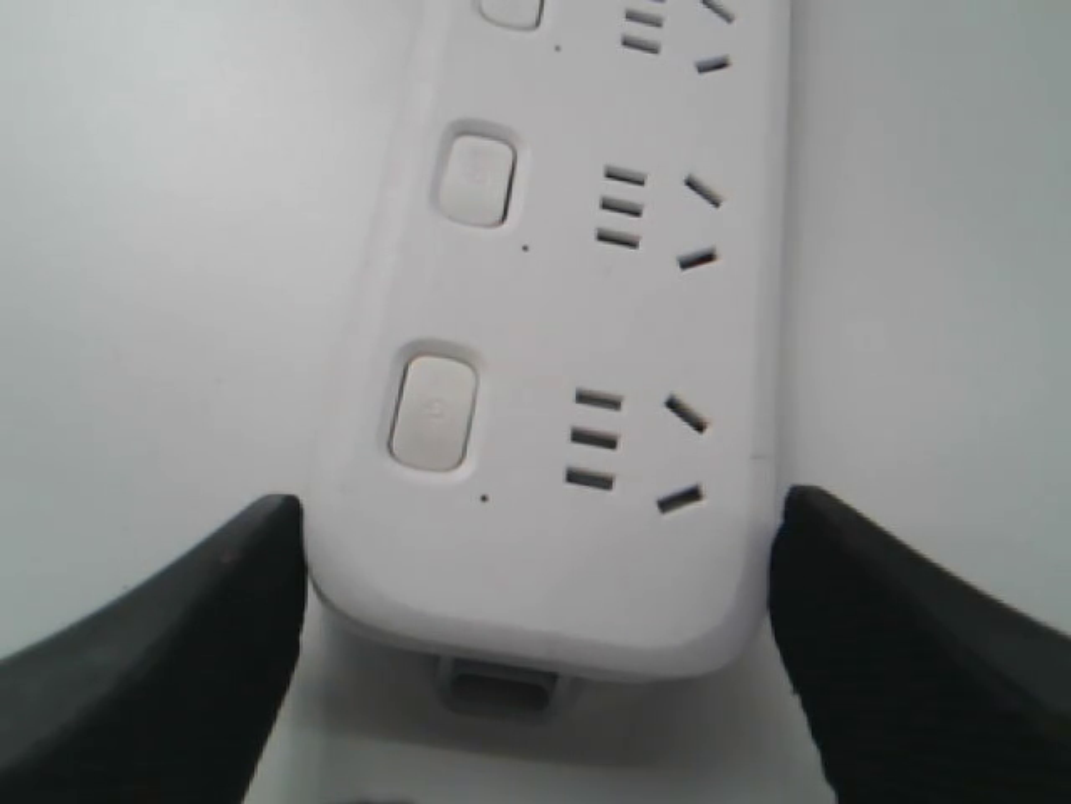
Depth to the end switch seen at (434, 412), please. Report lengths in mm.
123
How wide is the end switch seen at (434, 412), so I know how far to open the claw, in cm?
1.1
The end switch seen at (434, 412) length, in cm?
1.8
